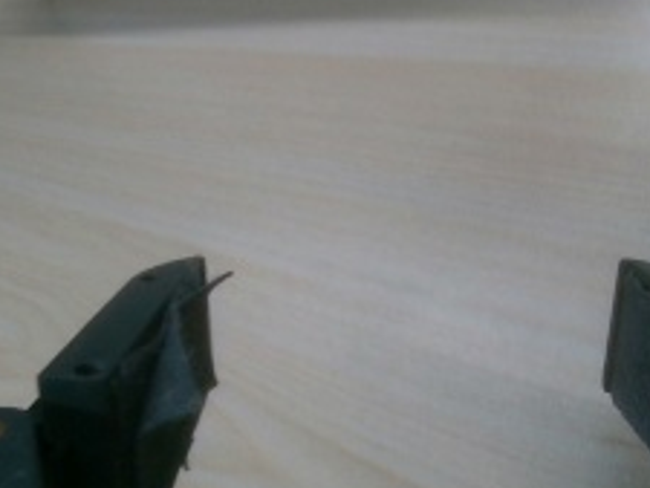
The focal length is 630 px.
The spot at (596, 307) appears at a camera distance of 13.7 centimeters.
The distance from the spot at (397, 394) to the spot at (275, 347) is 3.7 centimeters.
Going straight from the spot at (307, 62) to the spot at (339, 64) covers 1.4 centimeters.
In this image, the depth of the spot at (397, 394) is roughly 14.5 centimeters.
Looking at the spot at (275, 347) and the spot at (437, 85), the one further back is the spot at (437, 85).
